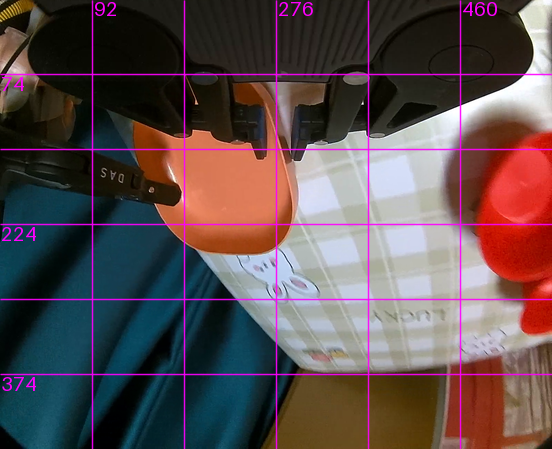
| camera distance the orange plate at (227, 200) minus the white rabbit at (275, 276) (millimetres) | -95 |
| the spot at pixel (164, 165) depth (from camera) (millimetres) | 198 |
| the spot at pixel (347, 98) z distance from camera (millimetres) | 67 |
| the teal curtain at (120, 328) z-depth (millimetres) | 341 |
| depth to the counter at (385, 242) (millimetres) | 208 |
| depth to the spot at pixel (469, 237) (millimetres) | 170 |
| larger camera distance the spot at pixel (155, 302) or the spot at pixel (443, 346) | spot at pixel (155, 302) |
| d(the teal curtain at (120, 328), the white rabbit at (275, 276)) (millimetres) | 290 |
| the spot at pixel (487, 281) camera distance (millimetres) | 191 |
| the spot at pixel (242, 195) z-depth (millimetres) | 200 |
